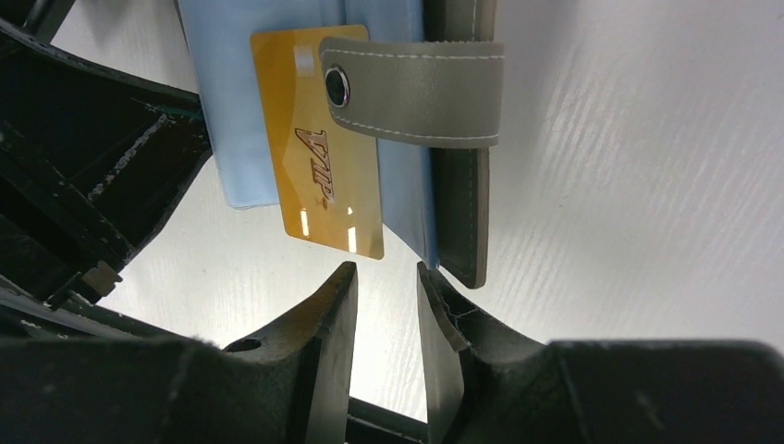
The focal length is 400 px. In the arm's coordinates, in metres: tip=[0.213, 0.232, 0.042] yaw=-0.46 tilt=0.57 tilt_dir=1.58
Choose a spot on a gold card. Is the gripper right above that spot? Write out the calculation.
Gold card: at (324, 161)
Spot straight below the gripper: (409, 231)
Offset right in the image ≈ -0.024 m
Offset up in the image ≈ 0.038 m
Image right, in the arm's axes = (cos(yaw), sin(yaw)) = (cos(-0.46), sin(-0.46)) = (0.896, -0.444)
Image up, in the arm's axes = (-sin(yaw), cos(yaw)) = (0.444, 0.896)
Move = offset right · image right + offset up · image up = -0.024 · (0.896, -0.444) + 0.038 · (0.444, 0.896) = (-0.005, 0.045) m
New position = tip + move = (0.213, 0.232) + (-0.005, 0.045) = (0.208, 0.277) m
Length of the move = √((-0.005)² + 0.045²) = 0.045 m
Lined up (within 0.02 m)? 0.045 ≥ 0.02, so no
